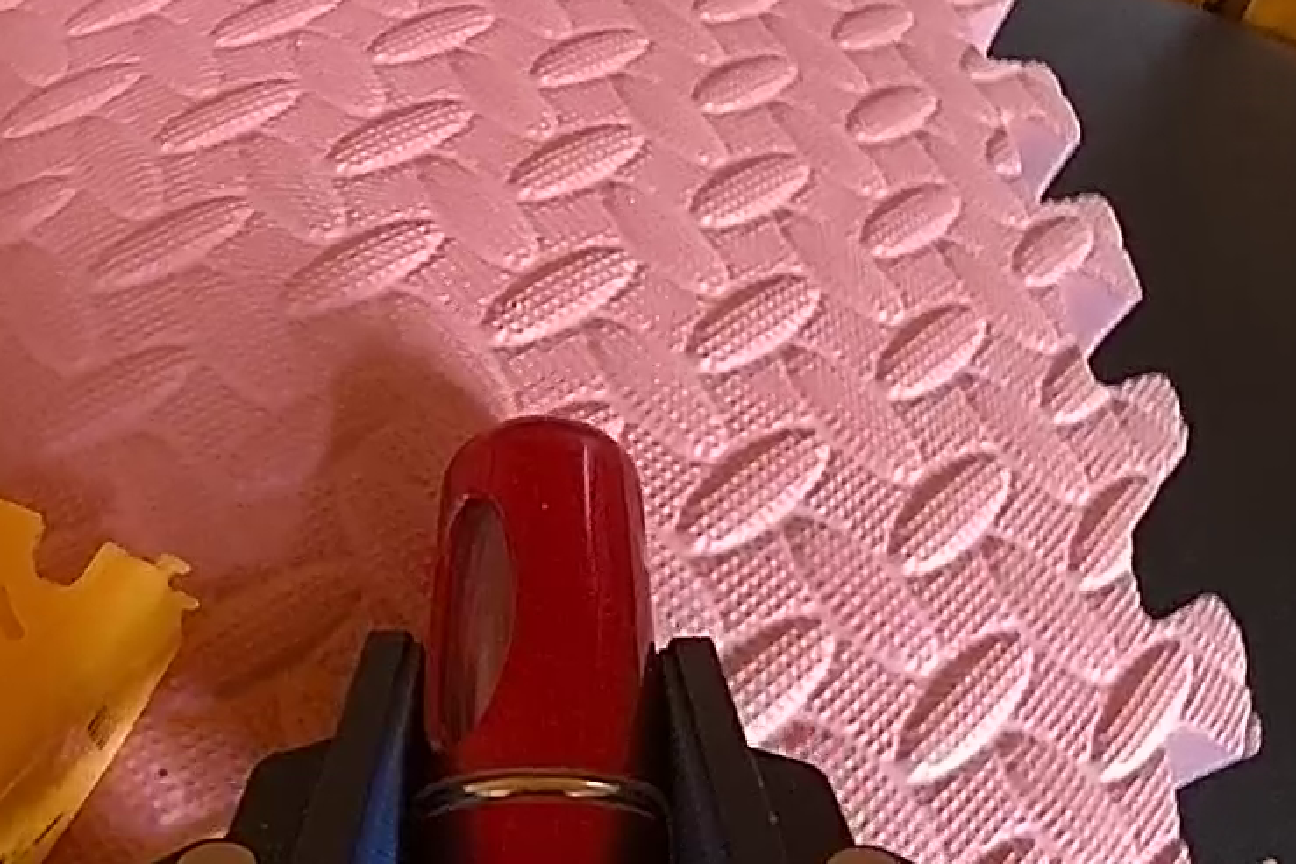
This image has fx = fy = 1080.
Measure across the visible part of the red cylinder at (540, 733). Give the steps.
Real size ≈ 2.3 cm
Opposite edges: (423, 737), (654, 730)
Size in pixels = √((654 - 423)² + (737 - 730)²) = 231 px
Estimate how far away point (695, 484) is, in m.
0.152
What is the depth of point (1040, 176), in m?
0.209
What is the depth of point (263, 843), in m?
0.084
